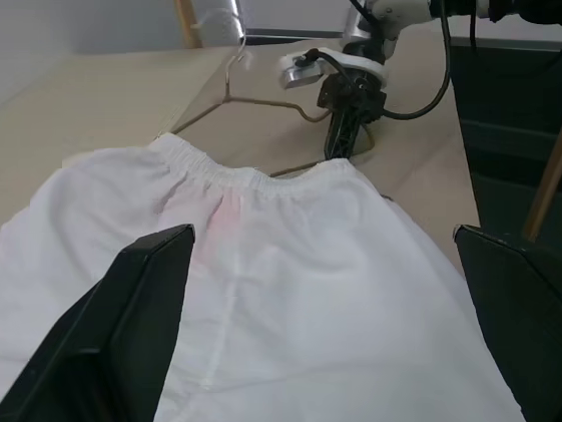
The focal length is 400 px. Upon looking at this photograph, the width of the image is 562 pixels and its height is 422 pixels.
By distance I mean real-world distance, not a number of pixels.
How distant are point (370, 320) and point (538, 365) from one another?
0.212 metres

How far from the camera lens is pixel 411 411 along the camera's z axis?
0.229 metres

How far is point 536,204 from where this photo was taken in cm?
86.4

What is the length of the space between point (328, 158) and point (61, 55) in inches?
27.82

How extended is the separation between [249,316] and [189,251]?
20.0cm

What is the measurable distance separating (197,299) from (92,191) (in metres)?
0.164

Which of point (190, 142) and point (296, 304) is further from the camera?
point (190, 142)

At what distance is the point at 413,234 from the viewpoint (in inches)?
12.37

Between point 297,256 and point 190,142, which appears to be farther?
point 190,142

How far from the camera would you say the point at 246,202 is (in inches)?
15.07

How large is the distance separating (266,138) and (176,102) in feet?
0.667

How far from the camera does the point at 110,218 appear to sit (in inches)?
14.53

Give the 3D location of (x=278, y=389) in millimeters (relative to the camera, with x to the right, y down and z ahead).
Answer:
(-2, 113, 245)

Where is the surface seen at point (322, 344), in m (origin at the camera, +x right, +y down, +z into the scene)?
(0.028, 0.092, 0.269)

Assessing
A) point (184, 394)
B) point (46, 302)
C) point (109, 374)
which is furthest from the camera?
point (46, 302)

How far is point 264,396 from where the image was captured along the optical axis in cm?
24.2

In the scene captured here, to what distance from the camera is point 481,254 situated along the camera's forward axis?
91mm

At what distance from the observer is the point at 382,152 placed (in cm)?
44.3

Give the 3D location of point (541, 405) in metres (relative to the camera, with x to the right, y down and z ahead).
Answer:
(0.048, 0.036, 0.070)

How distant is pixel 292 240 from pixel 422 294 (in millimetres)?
115

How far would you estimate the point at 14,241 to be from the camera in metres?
0.362

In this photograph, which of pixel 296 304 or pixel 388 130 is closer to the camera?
pixel 296 304

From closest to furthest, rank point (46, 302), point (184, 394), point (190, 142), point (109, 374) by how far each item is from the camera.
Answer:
point (109, 374) → point (184, 394) → point (46, 302) → point (190, 142)
